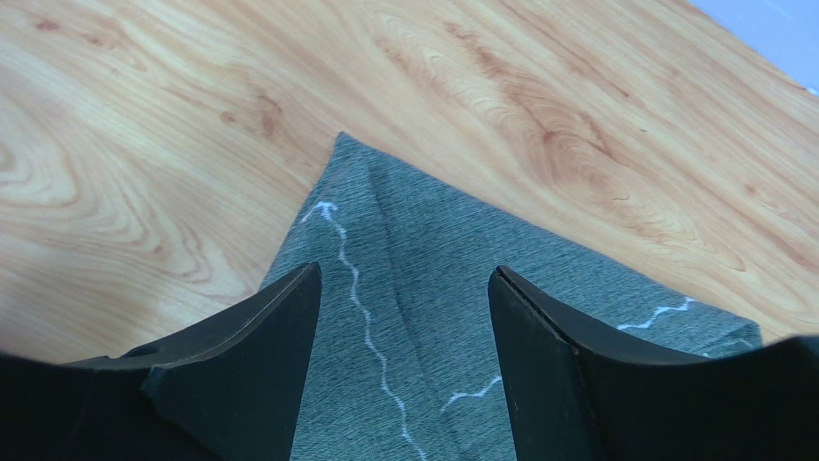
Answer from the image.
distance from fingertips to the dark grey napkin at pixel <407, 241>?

66 millimetres

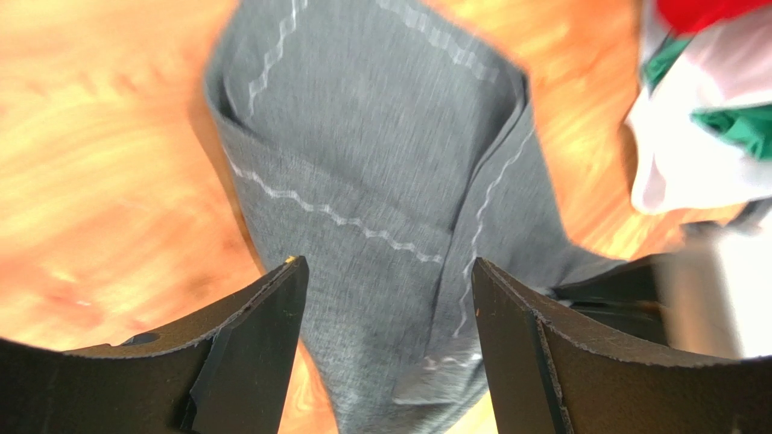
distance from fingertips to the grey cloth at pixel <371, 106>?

155 millimetres

